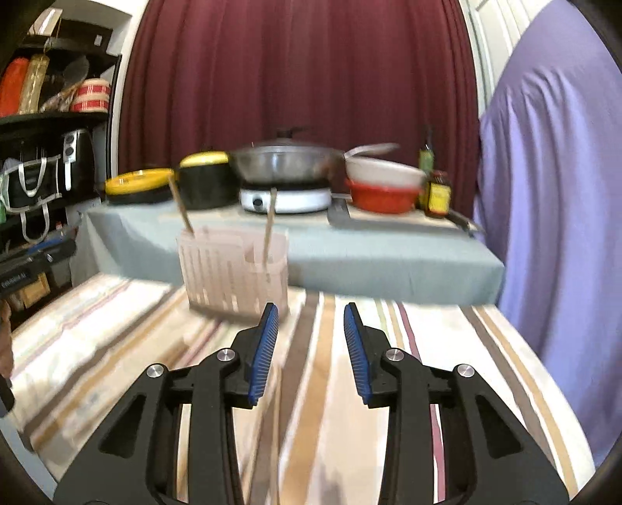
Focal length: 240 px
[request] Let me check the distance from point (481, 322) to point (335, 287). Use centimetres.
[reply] 31.1 cm
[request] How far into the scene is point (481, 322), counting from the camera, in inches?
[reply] 13.9 in
